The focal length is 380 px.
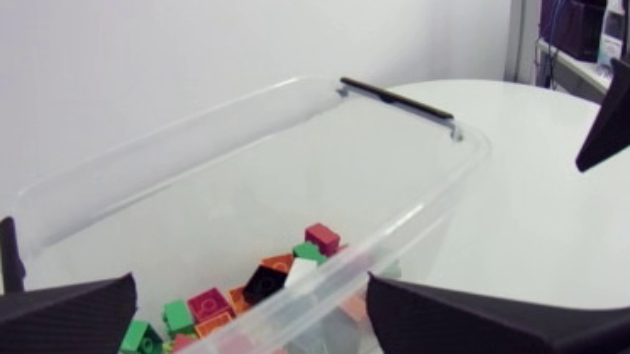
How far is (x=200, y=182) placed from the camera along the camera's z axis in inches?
11.61

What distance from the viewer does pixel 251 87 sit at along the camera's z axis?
1.899ft

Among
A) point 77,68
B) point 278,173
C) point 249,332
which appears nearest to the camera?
point 249,332

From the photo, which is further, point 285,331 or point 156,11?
point 156,11

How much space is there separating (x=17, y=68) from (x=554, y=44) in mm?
1483

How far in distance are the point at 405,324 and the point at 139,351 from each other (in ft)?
0.90

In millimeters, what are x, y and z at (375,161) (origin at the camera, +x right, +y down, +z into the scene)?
(50, -13, 317)

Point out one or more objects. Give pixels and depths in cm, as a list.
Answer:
- container (403, 131): 28.3 cm

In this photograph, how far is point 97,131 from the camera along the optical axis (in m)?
0.43

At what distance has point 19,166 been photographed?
1.180ft

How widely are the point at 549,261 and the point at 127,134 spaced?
0.54 metres

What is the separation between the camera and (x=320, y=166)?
1.208 ft

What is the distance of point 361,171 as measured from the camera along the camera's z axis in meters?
0.33

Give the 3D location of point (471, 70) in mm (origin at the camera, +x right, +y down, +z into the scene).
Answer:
(521, -344, 1153)

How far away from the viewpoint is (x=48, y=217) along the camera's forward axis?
0.706 feet

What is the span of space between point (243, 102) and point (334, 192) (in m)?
0.13

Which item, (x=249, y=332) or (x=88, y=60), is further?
(x=88, y=60)

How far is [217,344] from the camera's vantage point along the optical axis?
120 millimetres
